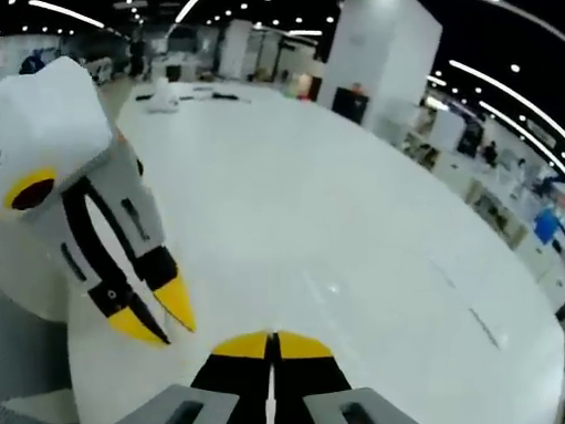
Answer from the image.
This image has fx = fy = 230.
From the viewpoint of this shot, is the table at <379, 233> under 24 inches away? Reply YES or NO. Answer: YES
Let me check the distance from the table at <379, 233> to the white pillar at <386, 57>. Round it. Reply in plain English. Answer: 88 inches or so.
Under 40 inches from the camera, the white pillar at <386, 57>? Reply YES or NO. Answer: NO
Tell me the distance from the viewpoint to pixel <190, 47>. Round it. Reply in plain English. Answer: Pixel <190, 47> sits about 143 inches away.
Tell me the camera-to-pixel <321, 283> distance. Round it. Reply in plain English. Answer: Somewhere near 12 inches.
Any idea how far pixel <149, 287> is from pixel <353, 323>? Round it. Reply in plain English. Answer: I get 9 inches.
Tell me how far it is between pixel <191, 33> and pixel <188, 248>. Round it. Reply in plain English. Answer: They're about 203 inches apart.
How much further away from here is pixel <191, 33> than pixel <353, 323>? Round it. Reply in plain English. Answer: My estimate is 126 inches.
